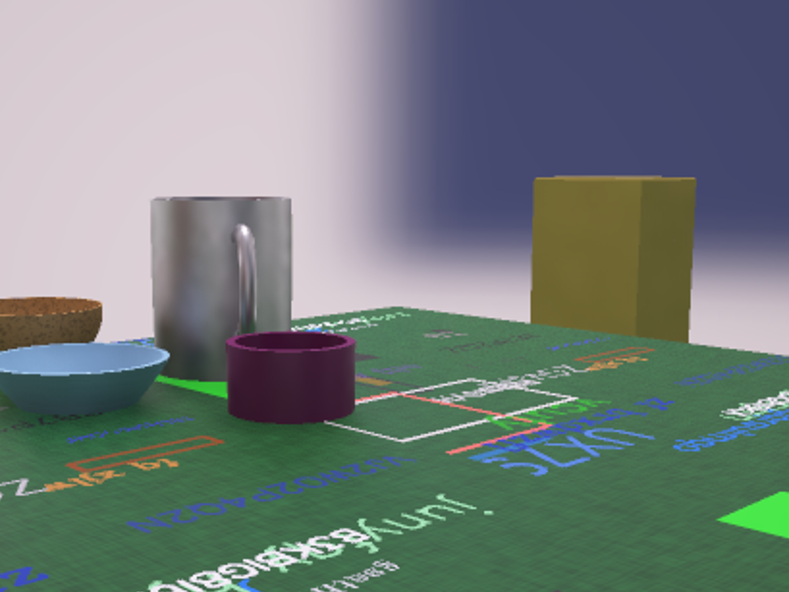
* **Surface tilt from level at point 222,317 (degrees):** 89
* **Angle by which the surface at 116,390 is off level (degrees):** 53
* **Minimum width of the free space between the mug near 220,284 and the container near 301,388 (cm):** 2.3
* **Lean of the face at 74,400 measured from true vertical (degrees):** 38
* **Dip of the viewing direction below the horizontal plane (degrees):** 7
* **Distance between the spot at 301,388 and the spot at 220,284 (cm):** 12.4
